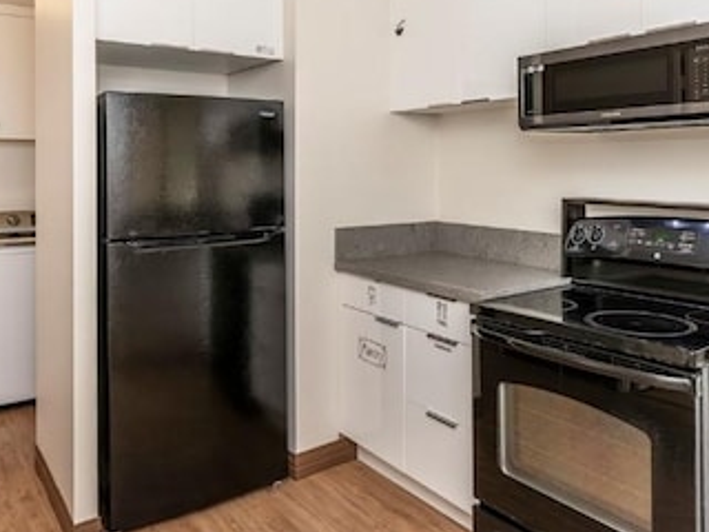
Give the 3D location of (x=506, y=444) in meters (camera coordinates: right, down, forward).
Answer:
(0.47, 0.54, 2.10)

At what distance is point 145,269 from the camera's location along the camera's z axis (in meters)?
2.40

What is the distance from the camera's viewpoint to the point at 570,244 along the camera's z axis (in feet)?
8.20

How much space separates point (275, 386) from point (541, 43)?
1712mm

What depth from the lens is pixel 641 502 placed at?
1745 mm

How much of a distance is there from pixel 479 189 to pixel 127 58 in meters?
1.67

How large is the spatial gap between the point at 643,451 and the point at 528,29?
144 centimetres

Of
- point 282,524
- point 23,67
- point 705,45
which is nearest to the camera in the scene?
point 705,45

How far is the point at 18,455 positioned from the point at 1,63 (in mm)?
2181

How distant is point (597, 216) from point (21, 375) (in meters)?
3.12

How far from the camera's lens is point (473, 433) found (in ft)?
7.35

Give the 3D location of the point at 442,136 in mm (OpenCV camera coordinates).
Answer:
(428, -641, 3156)

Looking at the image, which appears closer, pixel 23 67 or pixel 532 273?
pixel 532 273

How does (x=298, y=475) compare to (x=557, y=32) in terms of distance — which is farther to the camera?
(x=298, y=475)

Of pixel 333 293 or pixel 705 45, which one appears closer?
pixel 705 45

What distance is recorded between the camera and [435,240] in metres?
3.22

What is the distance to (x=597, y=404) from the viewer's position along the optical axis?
1783 mm

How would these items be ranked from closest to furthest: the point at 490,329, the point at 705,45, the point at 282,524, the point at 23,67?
the point at 705,45, the point at 490,329, the point at 282,524, the point at 23,67

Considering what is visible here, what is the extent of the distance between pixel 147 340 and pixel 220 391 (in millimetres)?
373

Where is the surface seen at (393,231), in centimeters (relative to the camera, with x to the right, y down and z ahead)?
(18, -17, 308)

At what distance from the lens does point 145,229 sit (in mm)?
2388

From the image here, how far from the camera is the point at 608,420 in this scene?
1790 mm

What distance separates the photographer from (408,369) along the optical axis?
2.58m
